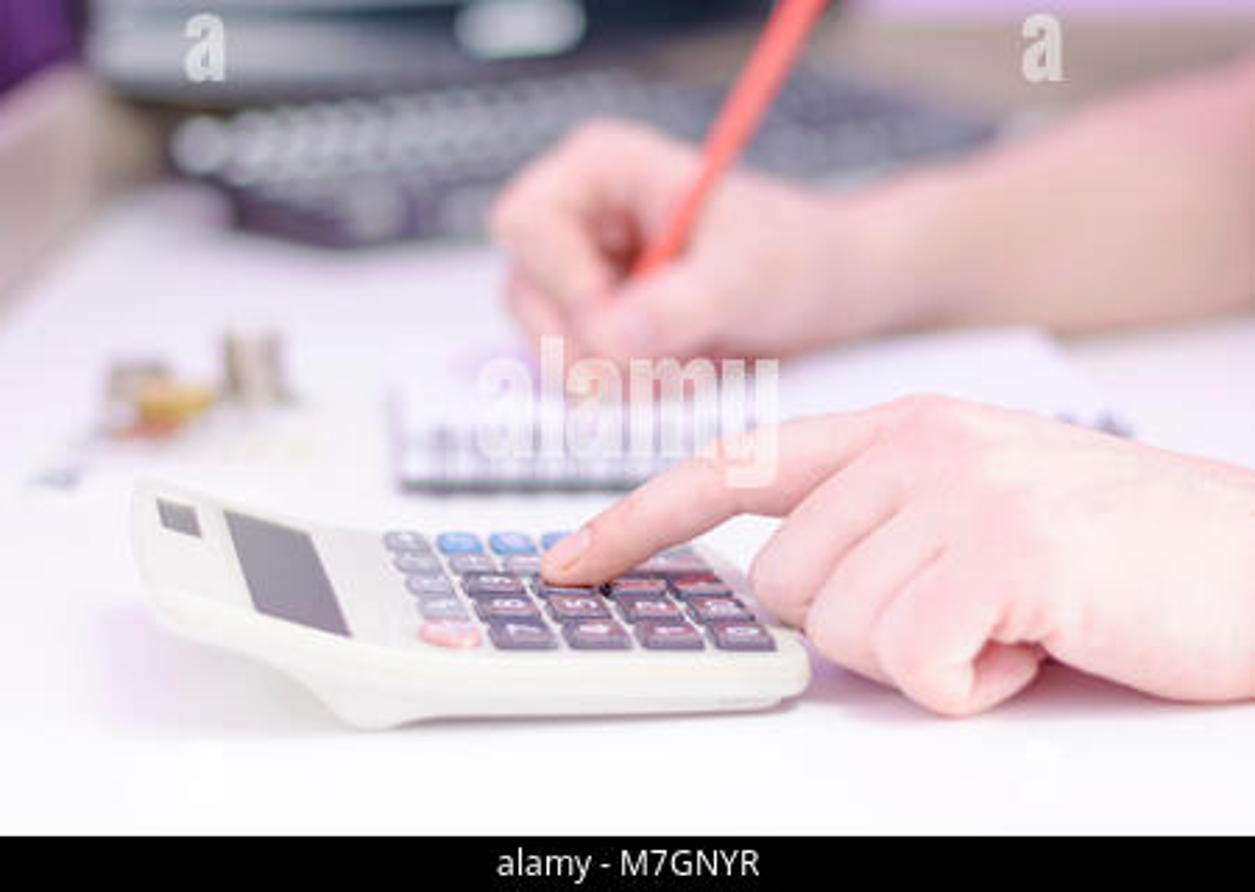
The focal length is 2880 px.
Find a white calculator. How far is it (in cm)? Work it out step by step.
Pixel: (455, 617)
Edge pixels: (143, 572), (807, 667)
Size in the image = sqrt((807 - 143)**2 + (667 - 572)**2) = 671 px
Physical size ~ 16.0 cm
Depth = focal length * physical size / size in the image = 2880 * 16.0 / 671 = 68.7 cm
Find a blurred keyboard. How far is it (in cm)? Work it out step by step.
Pixel: (506, 132)
Edge pixels: (182, 171), (985, 121)
Size in the image = sqrt((985 - 182)**2 + (171 - 121)**2) = 805 px
Physical size ~ 32.5 cm
Depth = focal length * physical size / size in the image = 2880 * 32.5 / 805 = 116.3 cm
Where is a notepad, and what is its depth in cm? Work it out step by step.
Pixel: (679, 430)
Edge pixels: (394, 452), (1075, 369)
Size in the image = sqrt((1075 - 394)**2 + (452 - 369)**2) = 686 px
Physical size ~ 20.5 cm
Depth = focal length * physical size / size in the image = 2880 * 20.5 / 686 = 86.1 cm
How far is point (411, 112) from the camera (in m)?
1.193
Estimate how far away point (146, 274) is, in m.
1.075
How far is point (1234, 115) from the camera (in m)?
1.082
